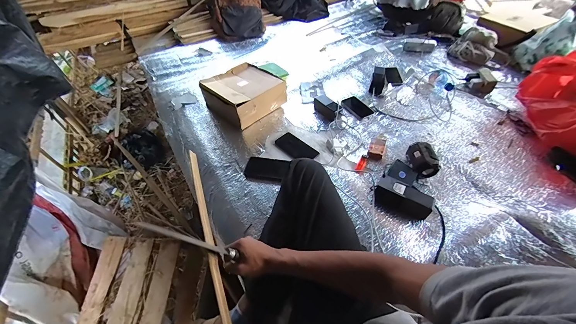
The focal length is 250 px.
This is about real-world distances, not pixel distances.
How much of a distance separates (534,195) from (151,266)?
1.180 metres

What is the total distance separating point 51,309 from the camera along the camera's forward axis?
2.847 ft

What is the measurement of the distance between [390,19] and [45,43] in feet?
6.460

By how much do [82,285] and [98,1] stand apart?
5.121ft

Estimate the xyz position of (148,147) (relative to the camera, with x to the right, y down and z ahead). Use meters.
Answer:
(-0.897, -0.093, 1.581)

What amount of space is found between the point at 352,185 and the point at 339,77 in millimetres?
633

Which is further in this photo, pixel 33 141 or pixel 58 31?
pixel 58 31

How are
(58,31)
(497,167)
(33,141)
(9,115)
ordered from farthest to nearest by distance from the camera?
(58,31)
(33,141)
(9,115)
(497,167)

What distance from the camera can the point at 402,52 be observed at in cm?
126.7

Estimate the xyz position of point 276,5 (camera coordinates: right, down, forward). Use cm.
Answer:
(-7.4, -101.0, 158.4)

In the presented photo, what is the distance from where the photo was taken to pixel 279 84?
974 mm

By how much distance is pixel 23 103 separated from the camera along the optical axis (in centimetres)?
104.6

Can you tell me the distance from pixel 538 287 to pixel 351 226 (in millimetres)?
378

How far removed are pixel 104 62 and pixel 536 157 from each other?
1.976 metres

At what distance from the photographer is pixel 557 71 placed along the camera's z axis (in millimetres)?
820

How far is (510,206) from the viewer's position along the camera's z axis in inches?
26.07

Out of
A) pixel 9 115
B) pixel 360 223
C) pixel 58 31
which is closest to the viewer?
pixel 360 223

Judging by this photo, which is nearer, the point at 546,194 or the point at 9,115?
the point at 546,194

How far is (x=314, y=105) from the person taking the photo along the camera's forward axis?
3.344 ft

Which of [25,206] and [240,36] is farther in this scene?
[240,36]

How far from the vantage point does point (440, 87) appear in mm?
1027

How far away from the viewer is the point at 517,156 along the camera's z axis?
0.779 m

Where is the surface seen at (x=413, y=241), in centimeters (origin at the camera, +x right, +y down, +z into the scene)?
(32.1, 20.3, 63.0)
